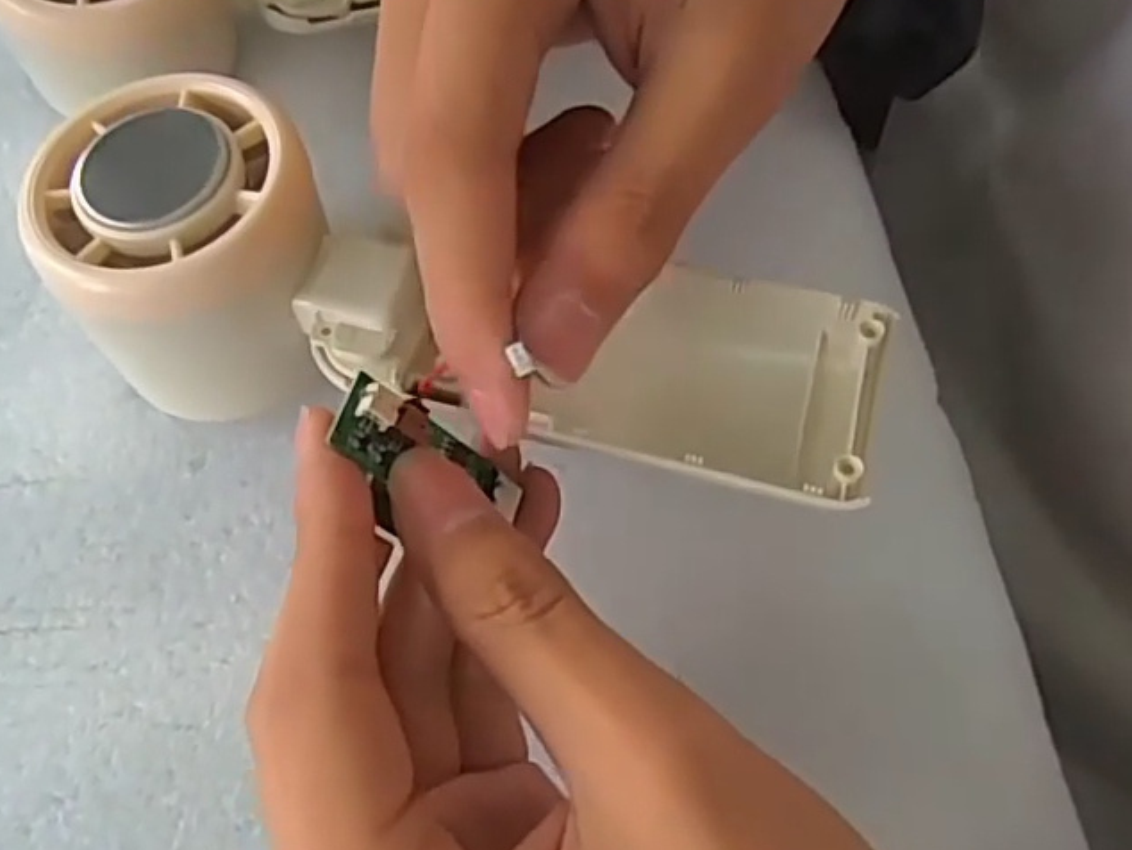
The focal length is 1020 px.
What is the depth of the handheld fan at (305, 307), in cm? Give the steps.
Edges: (21, 218), (883, 352)
True size ≈ 17.4 cm
Size in the image = √((883 - 21)² + (352 - 218)²) = 872 px
Distance = focal length × true size / size in the image = 1020 × 17.4 / 872 = 20.4 cm
